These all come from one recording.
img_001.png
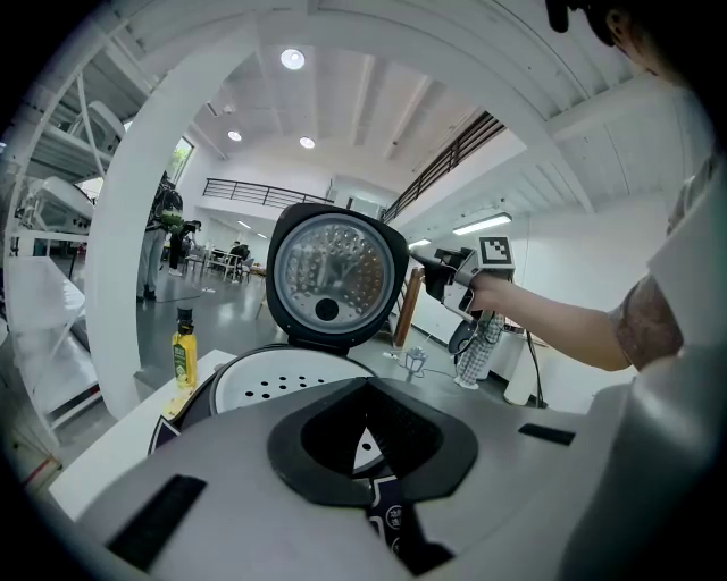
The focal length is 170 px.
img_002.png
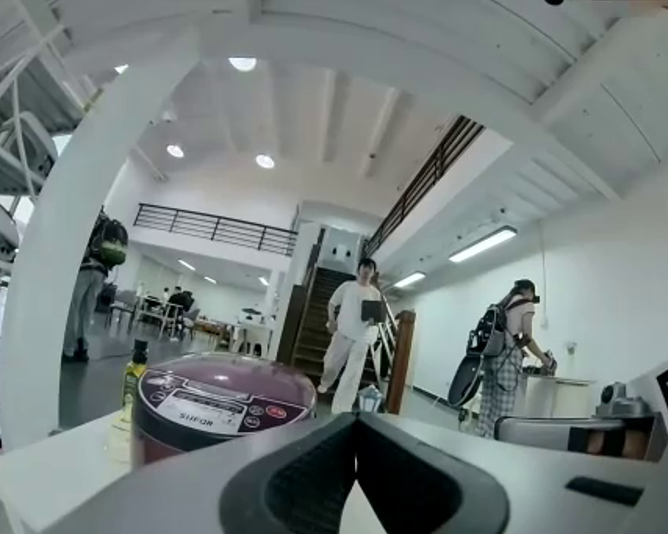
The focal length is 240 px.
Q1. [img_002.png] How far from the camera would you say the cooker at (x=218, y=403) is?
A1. 0.8 feet.

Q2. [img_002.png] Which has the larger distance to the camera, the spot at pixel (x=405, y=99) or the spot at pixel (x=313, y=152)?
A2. The spot at pixel (x=313, y=152).

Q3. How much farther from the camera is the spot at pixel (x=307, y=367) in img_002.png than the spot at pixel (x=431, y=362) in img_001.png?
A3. 1.8 feet.

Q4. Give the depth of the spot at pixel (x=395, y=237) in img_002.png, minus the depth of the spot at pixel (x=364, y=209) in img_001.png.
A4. -10.2 feet.

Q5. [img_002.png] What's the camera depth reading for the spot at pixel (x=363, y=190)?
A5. 25.2 feet.

